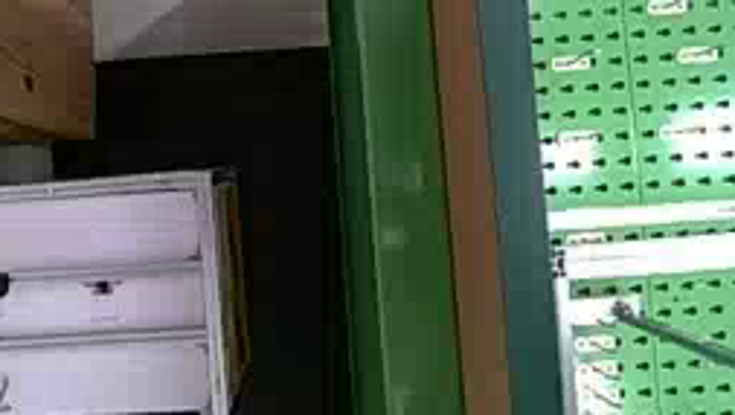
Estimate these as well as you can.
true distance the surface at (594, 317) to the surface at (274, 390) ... 0.63 metres
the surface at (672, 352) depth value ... 1.31 metres
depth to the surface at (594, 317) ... 1.26 metres
